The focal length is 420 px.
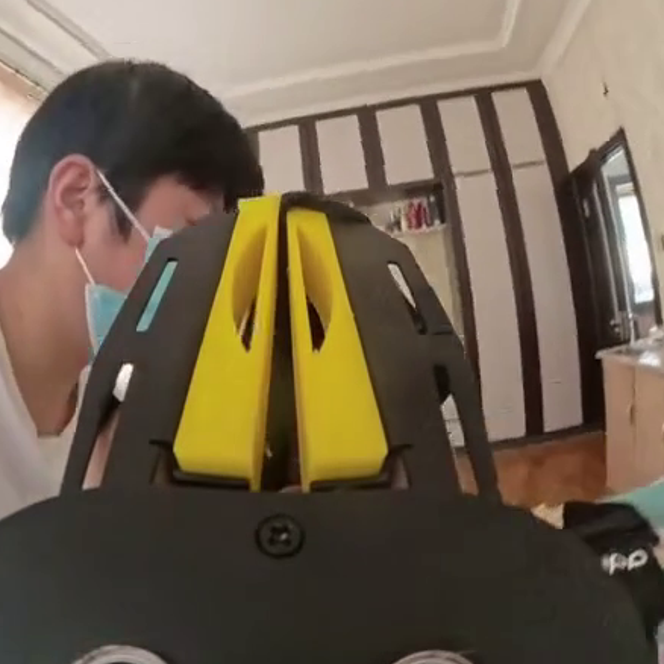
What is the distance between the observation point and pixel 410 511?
58 mm

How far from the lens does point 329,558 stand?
0.053m

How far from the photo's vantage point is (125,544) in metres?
0.050

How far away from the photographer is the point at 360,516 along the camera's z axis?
5.7 centimetres
